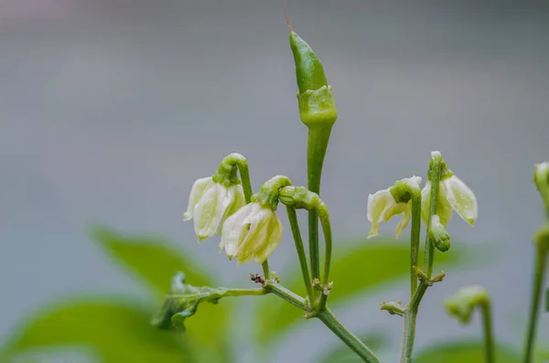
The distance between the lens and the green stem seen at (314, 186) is 16.4 centimeters.
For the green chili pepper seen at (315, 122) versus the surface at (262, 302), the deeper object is the surface at (262, 302).
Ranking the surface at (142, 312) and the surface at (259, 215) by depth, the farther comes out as the surface at (142, 312).
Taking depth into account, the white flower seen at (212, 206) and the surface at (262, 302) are 7.9 centimeters apart.
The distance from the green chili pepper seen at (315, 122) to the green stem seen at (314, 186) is 1.1 centimeters.
